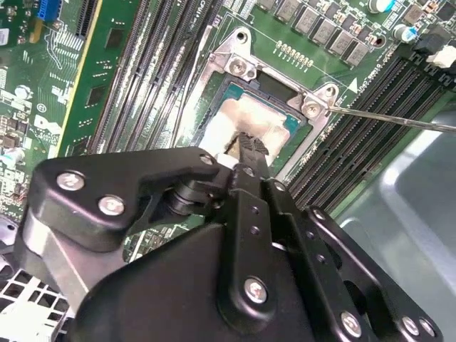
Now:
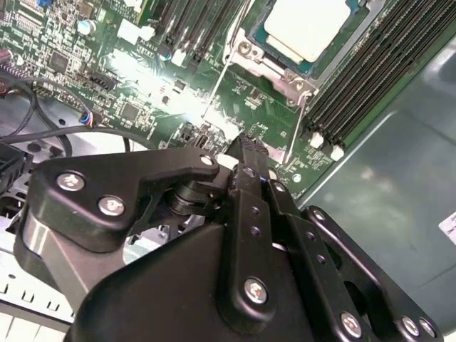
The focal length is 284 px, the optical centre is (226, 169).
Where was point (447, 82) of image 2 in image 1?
[399, 202]
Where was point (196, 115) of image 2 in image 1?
hidden
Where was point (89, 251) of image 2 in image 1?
on the gripper
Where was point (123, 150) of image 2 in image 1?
hidden
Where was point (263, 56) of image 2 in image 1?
hidden
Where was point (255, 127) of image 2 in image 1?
hidden
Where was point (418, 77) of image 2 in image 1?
[374, 184]
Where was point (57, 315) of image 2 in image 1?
out of view
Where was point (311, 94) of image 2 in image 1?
hidden
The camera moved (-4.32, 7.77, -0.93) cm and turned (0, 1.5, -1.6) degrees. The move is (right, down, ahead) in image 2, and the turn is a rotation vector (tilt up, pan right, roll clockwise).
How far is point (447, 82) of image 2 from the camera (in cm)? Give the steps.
In image 1: (399, 202)
Lens distortion: small
With the camera's turn undone = (399, 202) rotated by (0, -1.5, 1.6) degrees = (388, 206)
Parallax in y = 206 - 82 = 124 px
Pixels from centre = 206 - 169 = 37 px
Depth = (focal length * move down - pixels from centre * move ahead) / parallax = (284 * 7.77 - 37 * (-0.93)) / 124 = (2206.68 - (-34.41)) / 124 = 2241.09 / 124 = 18.1 cm
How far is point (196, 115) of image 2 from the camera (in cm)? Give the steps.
In image 1: hidden, so can't triangulate
Estimated depth: about 21.9 cm
